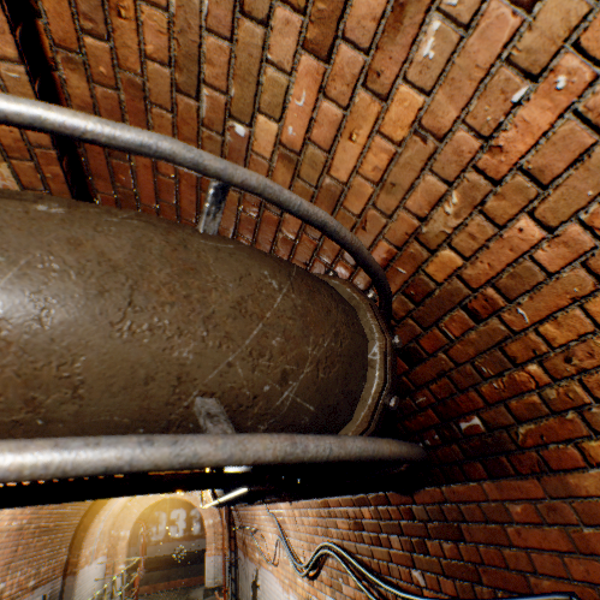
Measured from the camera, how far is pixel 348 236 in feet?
3.06

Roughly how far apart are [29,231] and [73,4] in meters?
1.00

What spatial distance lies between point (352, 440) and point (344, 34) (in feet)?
3.19

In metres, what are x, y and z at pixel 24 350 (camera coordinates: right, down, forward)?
(-0.35, 0.07, 0.50)

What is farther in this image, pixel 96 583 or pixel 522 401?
pixel 96 583

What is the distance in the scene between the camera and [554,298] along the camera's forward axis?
1042 mm

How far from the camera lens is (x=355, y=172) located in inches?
49.7

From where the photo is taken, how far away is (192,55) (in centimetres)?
122

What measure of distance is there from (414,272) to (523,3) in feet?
2.54

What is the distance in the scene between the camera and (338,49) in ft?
3.39

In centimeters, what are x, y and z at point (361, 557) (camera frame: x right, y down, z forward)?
(50, 207, 295)

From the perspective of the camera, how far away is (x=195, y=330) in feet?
1.96

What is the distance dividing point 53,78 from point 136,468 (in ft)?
4.81

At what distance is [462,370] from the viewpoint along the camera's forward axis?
1444 mm

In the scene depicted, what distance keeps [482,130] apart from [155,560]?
34451 millimetres

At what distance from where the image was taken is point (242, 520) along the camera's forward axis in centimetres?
976

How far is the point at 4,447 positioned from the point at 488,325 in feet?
4.16

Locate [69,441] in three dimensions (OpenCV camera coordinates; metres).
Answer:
(-0.25, 0.16, 0.42)

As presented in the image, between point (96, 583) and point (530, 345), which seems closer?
point (530, 345)

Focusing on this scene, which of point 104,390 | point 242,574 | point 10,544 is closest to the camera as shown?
point 104,390

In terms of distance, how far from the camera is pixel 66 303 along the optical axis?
0.53 meters

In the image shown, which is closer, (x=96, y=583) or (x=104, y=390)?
(x=104, y=390)

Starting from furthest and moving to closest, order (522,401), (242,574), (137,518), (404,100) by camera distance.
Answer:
(137,518) → (242,574) → (522,401) → (404,100)
